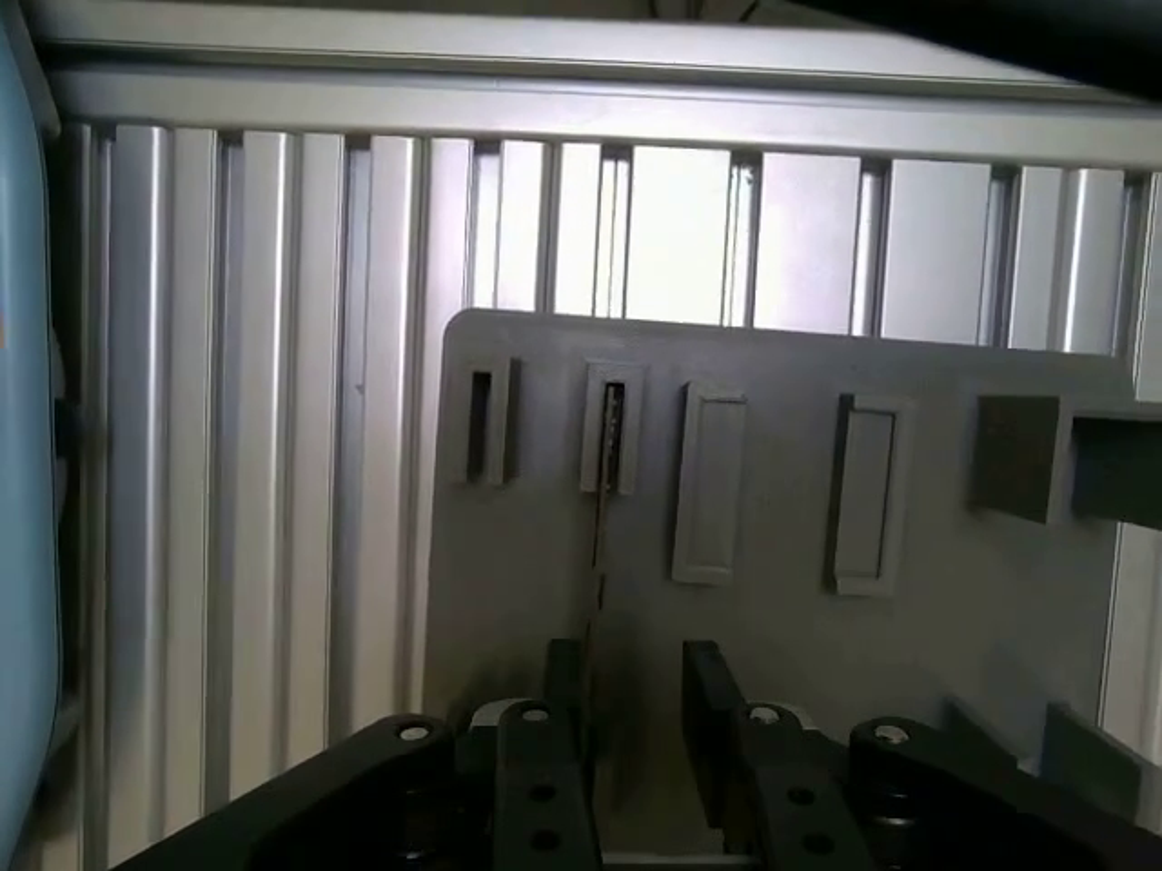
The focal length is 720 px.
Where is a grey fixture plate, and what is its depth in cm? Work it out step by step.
Location: (990, 612)
Opposite edges: (431, 571), (1107, 620)
Span in pixels = √((1107 − 431)² + (620 − 571)²) = 678 px
Real span ≈ 20.7 cm
Depth = focal length × real span ÷ span in pixels = 720 × 20.7 ÷ 678 = 22.0 cm
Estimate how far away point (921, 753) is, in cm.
9.4
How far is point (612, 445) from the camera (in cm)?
19.5
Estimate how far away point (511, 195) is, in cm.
22.0
